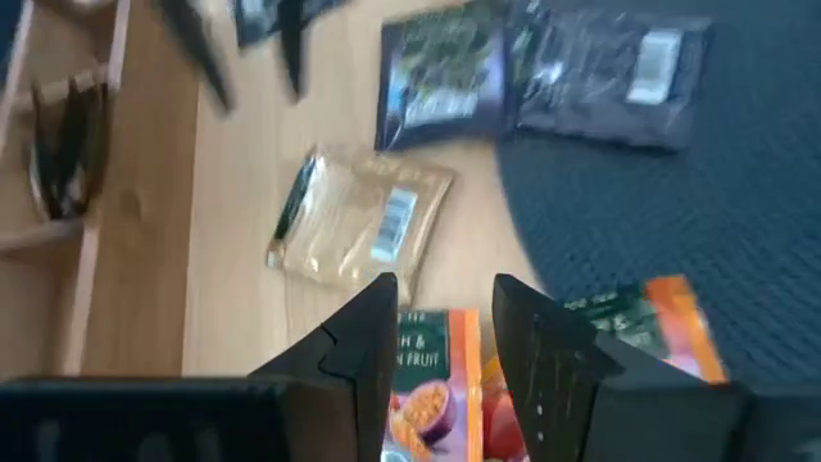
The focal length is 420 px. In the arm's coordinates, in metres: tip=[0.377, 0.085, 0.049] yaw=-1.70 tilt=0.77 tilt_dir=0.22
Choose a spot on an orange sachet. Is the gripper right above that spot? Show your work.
Orange sachet: pixel (430, 386)
Going straight down, the gripper lands at: (478, 323)
Error right in the image ≈ -0.018 m
Error up in the image ≈ -0.023 m
Image right, in the arm's axes = (cos(yaw), sin(yaw)) = (cos(-1.70), sin(-1.70)) = (-0.129, -0.992)
Image up, in the arm's axes = (-sin(yaw), cos(yaw)) = (0.992, -0.129)
Move = error right × image right + error up × image up = -0.018 × (-0.129, -0.992) + (-0.023) × (0.992, -0.129) = (-0.020, 0.021) m
Target = tip + move = (0.377, 0.085) + (-0.020, 0.021) = (0.357, 0.106) m
Distance to move = √((-0.020)² + 0.021²) = 0.029 m
Lined up (within 0.02 m)? 0.029 ≥ 0.02, so no
